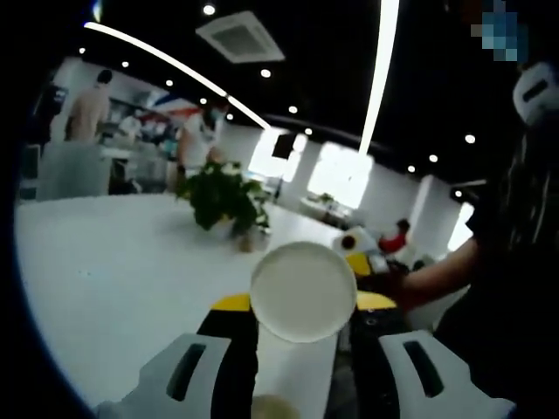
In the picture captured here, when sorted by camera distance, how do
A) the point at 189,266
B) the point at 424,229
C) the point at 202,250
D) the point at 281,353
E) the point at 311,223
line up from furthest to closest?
1. the point at 424,229
2. the point at 311,223
3. the point at 202,250
4. the point at 189,266
5. the point at 281,353

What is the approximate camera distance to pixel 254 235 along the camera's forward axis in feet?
2.461

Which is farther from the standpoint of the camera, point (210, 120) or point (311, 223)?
point (311, 223)

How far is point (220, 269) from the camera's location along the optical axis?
0.548 metres

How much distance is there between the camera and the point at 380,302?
8.6 cm

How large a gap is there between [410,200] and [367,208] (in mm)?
1360

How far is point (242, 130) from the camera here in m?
5.299

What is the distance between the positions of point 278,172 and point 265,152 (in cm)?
75.4

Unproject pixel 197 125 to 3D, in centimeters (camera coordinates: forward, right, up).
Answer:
(118.5, -79.5, 70.2)

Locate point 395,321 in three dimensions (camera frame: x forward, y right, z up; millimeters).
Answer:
(67, 44, -49)

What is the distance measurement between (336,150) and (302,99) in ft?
6.194

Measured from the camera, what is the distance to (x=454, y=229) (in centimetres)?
358.3

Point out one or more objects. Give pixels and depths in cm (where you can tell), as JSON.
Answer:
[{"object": "table", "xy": [105, 271]}, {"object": "paper cup", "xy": [302, 291], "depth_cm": 8.9}, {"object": "potted plant", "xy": [223, 199], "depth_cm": 64.0}]

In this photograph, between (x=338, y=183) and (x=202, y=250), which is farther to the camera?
(x=338, y=183)

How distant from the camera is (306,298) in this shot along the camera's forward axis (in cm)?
8.7

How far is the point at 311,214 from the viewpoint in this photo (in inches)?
132.84

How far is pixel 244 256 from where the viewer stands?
69.6cm

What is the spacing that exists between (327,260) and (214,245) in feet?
2.246
